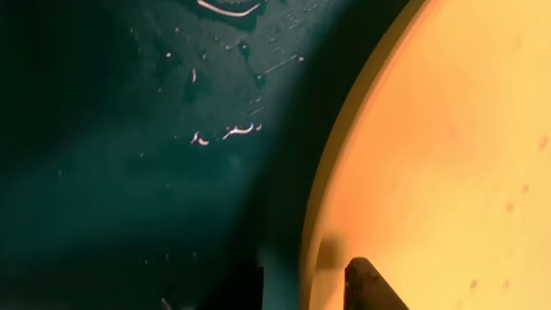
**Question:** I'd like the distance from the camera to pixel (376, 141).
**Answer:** 0.104 metres

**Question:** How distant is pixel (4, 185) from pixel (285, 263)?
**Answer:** 0.059 metres

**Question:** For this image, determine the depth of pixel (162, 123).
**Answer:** 0.082 metres

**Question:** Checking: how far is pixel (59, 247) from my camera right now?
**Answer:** 0.084 metres

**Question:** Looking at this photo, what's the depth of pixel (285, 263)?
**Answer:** 0.102 metres

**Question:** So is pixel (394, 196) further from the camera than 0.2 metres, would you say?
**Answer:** no

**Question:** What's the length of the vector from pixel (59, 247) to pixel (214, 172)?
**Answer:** 0.032 metres

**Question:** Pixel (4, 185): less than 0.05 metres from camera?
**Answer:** no

